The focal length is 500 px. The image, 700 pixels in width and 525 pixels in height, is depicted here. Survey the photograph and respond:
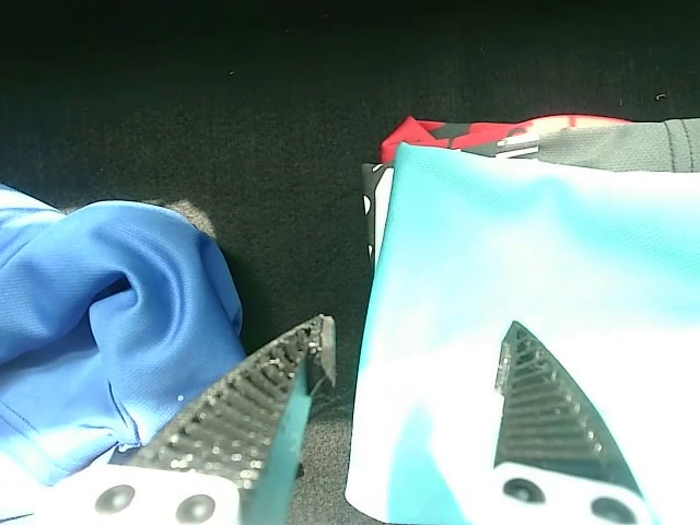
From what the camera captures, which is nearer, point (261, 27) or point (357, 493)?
point (357, 493)

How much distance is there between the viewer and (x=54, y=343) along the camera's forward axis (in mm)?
271

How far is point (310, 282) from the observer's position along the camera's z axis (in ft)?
0.895

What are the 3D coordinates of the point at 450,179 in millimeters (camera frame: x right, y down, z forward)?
(42, -30, 200)

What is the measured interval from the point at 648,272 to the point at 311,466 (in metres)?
0.189

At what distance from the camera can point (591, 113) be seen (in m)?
0.267

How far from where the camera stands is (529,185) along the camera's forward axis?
0.189 metres

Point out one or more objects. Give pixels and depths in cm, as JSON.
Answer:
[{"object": "cyan shirt", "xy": [525, 242], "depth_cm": 19.1}, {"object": "blue shirt", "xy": [111, 307], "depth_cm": 23.3}]

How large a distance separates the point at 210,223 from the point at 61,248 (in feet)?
0.242

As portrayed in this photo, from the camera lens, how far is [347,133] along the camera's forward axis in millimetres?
276

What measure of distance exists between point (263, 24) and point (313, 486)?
256 millimetres

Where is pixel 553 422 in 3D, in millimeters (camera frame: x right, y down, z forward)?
(39, 31, 93)

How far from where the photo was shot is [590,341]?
0.606ft

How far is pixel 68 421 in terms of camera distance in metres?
0.271

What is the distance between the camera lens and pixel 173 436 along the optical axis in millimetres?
90

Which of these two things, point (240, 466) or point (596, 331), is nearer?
point (240, 466)

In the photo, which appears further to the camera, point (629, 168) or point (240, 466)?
point (629, 168)

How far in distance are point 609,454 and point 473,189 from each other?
0.127 meters
